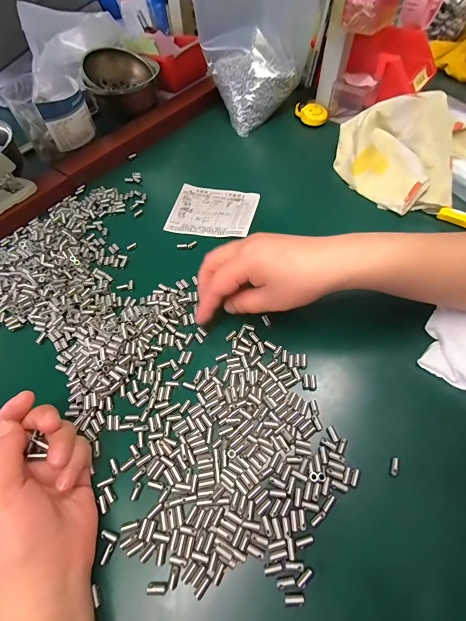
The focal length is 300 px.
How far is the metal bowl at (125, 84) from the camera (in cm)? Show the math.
Edge pixels: (81, 69), (159, 69)
Real size ≈ 13.2 cm
Apparent size = 159 - 81 = 78 px
Distance = focal length × real size / apparent size = 300 × 13.2 / 78 = 50.8 cm
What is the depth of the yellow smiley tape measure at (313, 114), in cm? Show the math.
Edge pixels: (294, 114), (328, 114)
Real size ≈ 5.6 cm
Apparent size = 328 - 294 = 34 px
Distance = focal length × real size / apparent size = 300 × 5.6 / 34 = 49.4 cm
